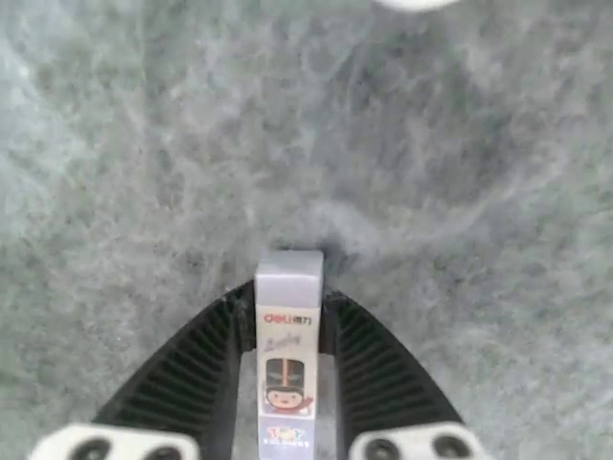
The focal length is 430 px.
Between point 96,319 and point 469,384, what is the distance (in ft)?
0.366

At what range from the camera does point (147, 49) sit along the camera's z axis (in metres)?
0.092

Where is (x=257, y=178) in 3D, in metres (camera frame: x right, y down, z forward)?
(-0.014, -0.013, 0.104)

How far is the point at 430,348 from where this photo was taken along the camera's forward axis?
12.6cm

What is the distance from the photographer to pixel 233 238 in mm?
111

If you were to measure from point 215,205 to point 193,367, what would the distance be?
0.038m

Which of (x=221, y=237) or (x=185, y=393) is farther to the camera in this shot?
(x=221, y=237)

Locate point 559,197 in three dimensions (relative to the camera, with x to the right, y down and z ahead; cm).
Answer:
(6.0, -0.8, 10.6)

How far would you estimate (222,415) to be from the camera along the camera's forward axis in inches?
3.54

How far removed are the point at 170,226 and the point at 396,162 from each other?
0.192 ft

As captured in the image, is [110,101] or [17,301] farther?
[17,301]

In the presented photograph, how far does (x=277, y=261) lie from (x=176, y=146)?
3.6 centimetres

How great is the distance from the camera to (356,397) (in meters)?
0.091

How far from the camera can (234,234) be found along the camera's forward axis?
111 millimetres

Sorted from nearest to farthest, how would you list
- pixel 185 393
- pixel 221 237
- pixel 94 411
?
pixel 185 393, pixel 221 237, pixel 94 411

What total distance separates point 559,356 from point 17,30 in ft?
0.525

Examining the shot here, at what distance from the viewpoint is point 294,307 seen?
0.345ft

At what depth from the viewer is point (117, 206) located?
0.354 feet

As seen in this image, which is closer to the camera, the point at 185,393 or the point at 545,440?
the point at 185,393

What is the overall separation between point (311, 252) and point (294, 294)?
0.045ft

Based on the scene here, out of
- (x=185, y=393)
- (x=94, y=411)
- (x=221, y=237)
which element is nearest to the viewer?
(x=185, y=393)

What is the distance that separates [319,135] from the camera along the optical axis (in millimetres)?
100

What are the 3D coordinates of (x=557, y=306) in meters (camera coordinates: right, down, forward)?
(0.067, 0.021, 0.119)
